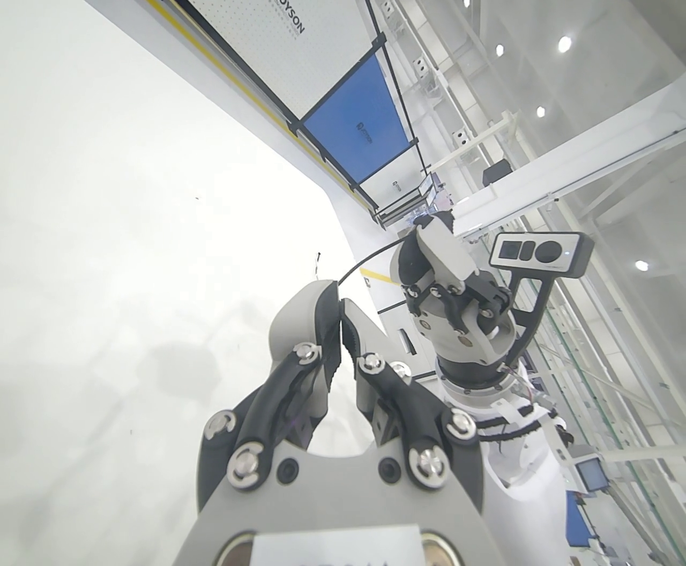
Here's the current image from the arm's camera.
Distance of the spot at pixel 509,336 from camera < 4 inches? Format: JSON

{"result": false}

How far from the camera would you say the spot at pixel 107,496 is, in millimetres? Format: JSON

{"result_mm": 134}

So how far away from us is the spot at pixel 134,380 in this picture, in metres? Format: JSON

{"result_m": 0.164}

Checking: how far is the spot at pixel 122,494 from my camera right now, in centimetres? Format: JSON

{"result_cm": 13.9}

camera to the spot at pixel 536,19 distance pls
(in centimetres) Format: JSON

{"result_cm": 269.6}

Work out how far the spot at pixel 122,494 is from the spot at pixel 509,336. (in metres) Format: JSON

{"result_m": 0.279}

